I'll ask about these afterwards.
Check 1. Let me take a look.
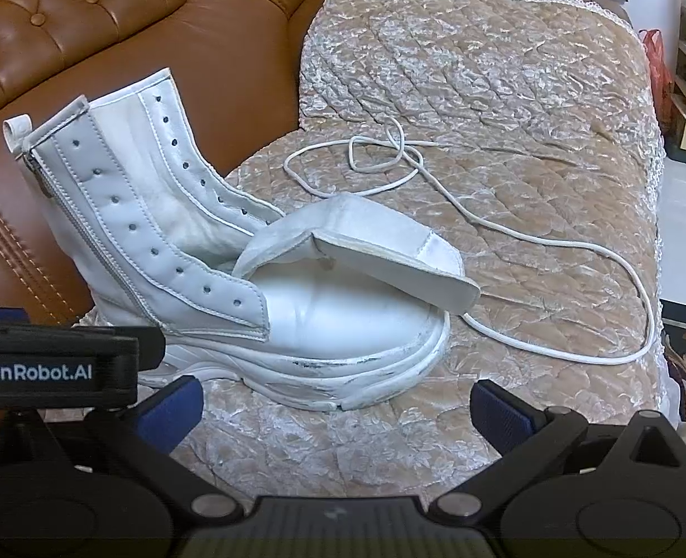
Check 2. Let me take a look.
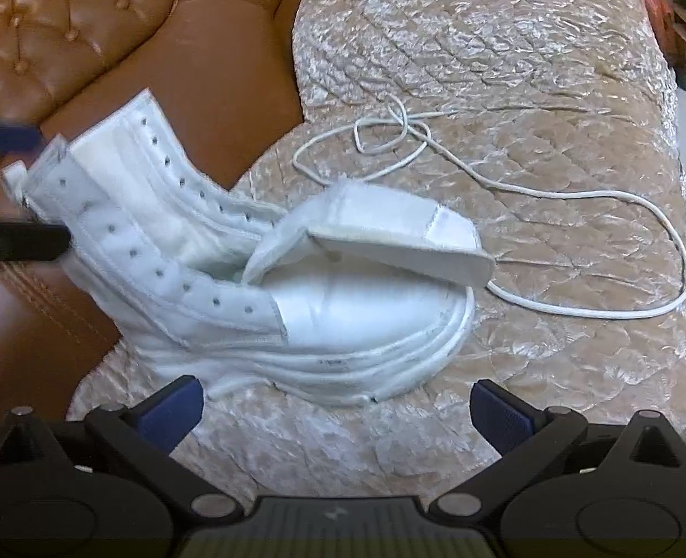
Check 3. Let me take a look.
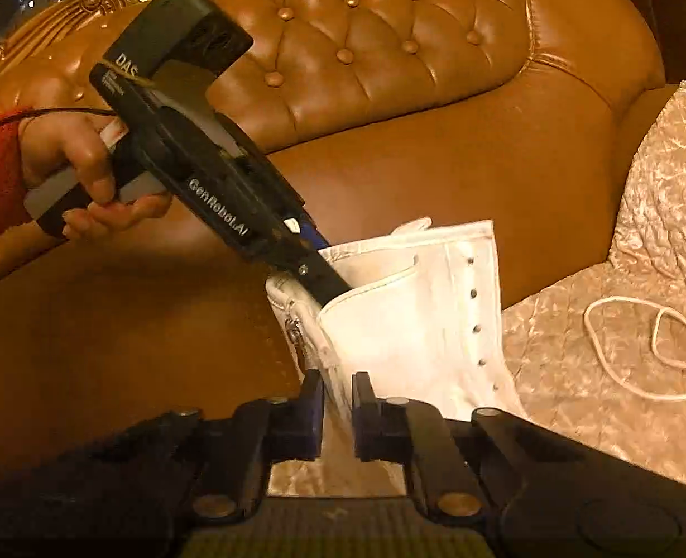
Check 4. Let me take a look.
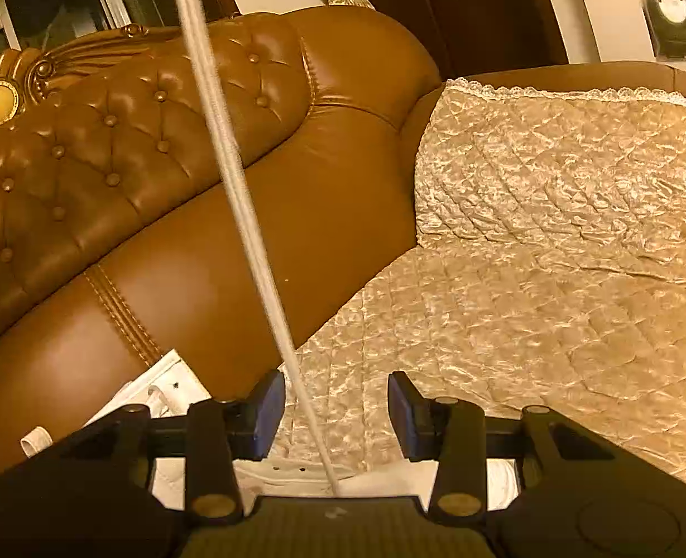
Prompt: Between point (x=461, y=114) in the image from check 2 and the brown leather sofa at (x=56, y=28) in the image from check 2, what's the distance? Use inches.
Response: 22.4

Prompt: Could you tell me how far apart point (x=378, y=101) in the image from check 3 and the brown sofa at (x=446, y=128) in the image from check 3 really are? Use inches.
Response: 3.5

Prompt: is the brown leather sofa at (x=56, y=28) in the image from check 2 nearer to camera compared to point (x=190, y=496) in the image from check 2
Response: no

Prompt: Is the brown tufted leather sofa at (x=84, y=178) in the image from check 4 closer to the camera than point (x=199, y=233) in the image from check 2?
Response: no

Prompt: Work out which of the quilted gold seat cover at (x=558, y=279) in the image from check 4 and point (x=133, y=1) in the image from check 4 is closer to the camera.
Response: quilted gold seat cover at (x=558, y=279) in the image from check 4

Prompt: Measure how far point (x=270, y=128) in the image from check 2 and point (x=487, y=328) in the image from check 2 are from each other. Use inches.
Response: 18.2

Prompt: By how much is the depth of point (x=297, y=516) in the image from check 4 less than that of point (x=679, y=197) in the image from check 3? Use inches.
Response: 13.7

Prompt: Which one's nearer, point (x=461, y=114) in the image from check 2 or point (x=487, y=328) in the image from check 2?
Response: point (x=487, y=328) in the image from check 2

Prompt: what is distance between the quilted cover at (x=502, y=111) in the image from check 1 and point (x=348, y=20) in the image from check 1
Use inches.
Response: 11.1

